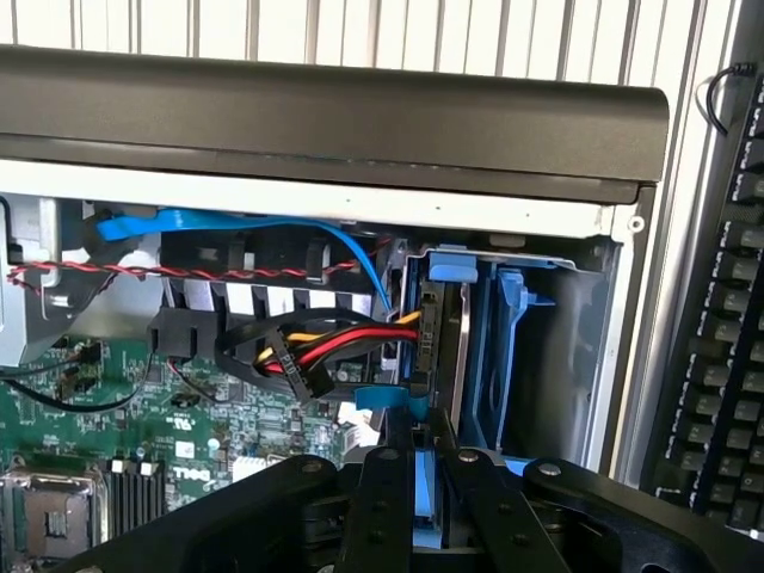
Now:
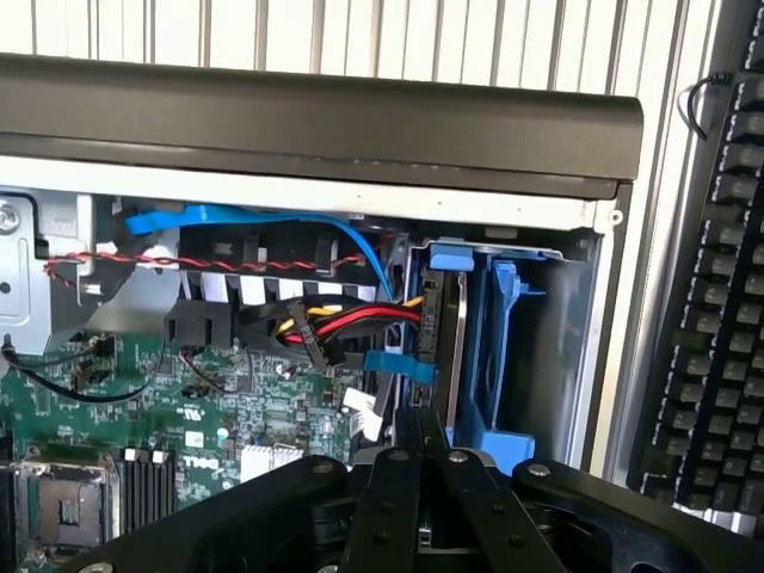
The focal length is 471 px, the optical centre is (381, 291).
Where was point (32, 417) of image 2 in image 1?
[17, 425]
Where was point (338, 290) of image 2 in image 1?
[331, 300]
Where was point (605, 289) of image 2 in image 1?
[624, 304]
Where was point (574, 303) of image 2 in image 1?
[587, 316]
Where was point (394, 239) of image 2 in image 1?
[392, 242]
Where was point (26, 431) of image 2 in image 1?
[11, 440]
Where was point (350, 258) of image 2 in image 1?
[343, 264]
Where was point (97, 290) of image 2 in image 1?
[64, 302]
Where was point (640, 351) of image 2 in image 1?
[652, 362]
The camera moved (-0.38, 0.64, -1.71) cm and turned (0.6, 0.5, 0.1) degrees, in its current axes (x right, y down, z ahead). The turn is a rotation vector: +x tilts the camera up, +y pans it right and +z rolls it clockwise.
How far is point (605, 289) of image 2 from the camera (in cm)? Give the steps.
In image 1: (624, 304)
Lens distortion: small
With the camera's turn undone = (624, 304) rotated by (-0.6, -0.5, -0.1) degrees = (619, 308)
Shift in y = 308 − 289 = 19 px
Pixels from centre = 308 − 291 = 17 px
Depth = (focal length × move down − pixels from centre × move ahead) / shift = (471 × 0.64 − 17 × (-1.71)) / 19 = (301.44 − (-29.07)) / 19 = 330.51 / 19 = 17.4 cm
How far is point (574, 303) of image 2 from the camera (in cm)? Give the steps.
In image 1: (587, 316)
Lens distortion: small
With the camera's turn undone = (587, 316) rotated by (-0.6, -0.5, -0.1) degrees = (582, 320)
Shift in y = 320 − 303 = 17 px
Pixels from centre = 320 − 291 = 29 px
Depth = (focal length × move down − pixels from centre × move ahead) / shift = (471 × 0.64 − 29 × (-1.71)) / 17 = (301.44 − (-49.59)) / 17 = 351.03 / 17 = 20.6 cm
